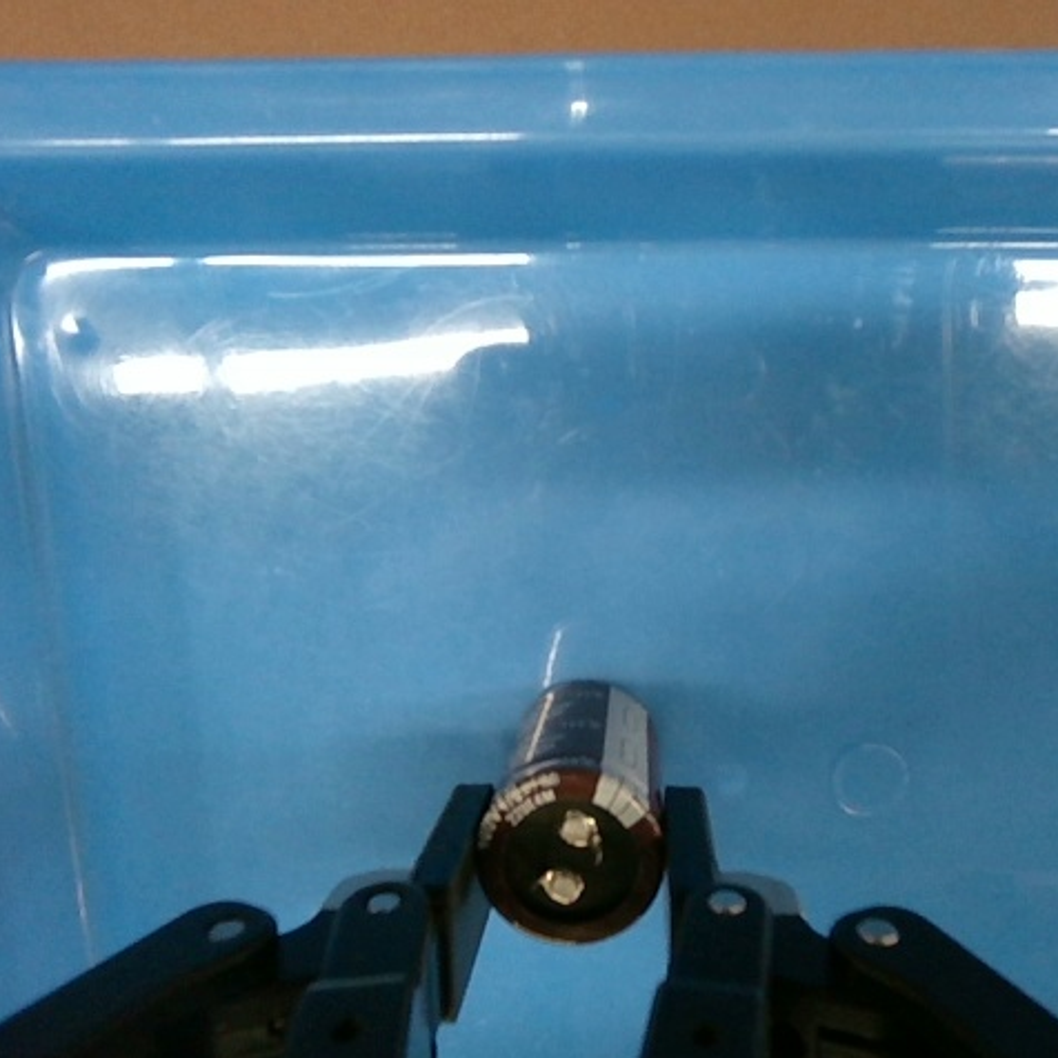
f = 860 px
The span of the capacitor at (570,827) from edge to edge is 2.7 cm.
